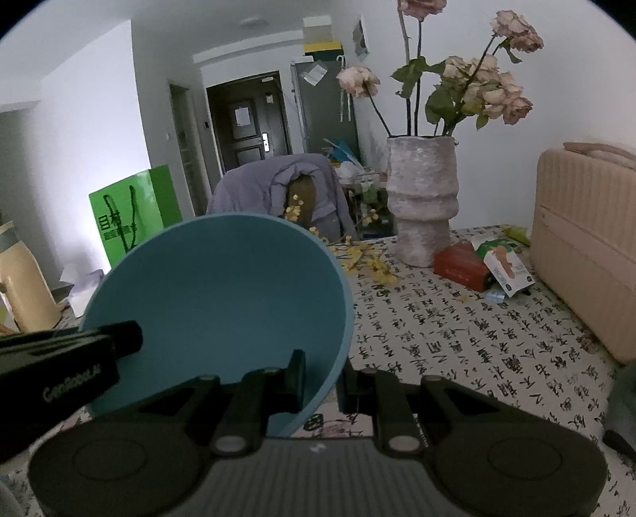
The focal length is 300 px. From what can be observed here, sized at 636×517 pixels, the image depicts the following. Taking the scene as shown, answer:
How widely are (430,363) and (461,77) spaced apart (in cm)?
46.5

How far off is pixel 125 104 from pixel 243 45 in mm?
2406

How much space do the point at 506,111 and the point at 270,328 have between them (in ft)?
1.400

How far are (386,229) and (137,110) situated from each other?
2.570 meters

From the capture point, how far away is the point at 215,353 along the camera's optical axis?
0.607 ft

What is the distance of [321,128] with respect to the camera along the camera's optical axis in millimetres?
2775

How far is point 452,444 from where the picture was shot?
53 millimetres

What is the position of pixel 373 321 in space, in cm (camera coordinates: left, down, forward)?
(-8.1, 5.1, 43.1)

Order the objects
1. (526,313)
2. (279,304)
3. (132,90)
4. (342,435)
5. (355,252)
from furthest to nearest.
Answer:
1. (132,90)
2. (355,252)
3. (526,313)
4. (342,435)
5. (279,304)

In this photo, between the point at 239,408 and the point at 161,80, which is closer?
the point at 239,408

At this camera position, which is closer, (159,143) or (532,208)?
(532,208)

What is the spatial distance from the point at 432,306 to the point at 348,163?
2000mm

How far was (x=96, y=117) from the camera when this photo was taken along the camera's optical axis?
198.7 cm

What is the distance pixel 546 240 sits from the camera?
38.7cm

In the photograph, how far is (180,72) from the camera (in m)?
2.918

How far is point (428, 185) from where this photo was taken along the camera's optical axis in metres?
0.461

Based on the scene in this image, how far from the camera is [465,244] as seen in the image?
1.736ft

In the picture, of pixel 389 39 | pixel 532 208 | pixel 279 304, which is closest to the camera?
pixel 279 304

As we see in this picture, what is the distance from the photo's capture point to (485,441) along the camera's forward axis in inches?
2.04

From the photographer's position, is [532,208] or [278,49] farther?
[278,49]

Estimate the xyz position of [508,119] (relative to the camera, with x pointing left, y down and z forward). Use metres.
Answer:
(-0.278, -0.247, 0.316)

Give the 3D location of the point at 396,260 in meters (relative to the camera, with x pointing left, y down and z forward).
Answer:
(-0.158, -0.055, 0.588)

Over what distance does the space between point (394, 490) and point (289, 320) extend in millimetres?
143
